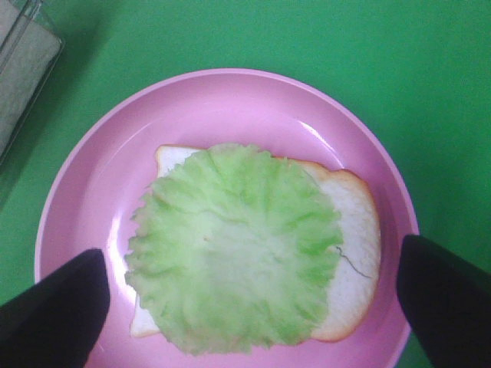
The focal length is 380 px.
Would the bread slice at pixel x=351, y=287 be on the right or left hand side of a person looking over the camera's shoulder? -> right
Which side border of the image, left or right, has more space between it and the bread slice at pixel x=351, y=287? -> left
